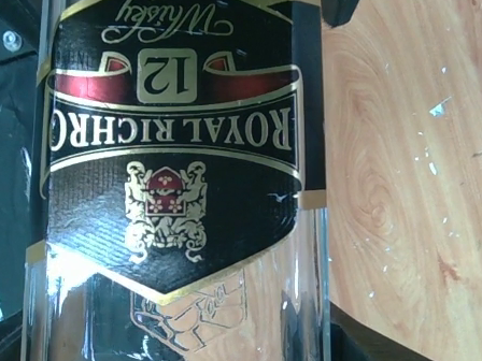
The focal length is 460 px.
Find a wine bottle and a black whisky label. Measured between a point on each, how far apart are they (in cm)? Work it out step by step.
Wine bottle: at (175, 342), depth ≈ 8.7 cm
Black whisky label: at (184, 168), depth ≈ 9.0 cm
Offset across the image ≈ 3.3 cm
Depth offset = 9.0 - 8.7 = 0.3 cm
Total distance = sqrt(offset across the image^2 + depth offset^2) = sqrt(3.3^2 + 0.3^2) = 3.3 cm
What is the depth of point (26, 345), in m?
0.09
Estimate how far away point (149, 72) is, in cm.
9.2
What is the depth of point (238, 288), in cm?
8.9
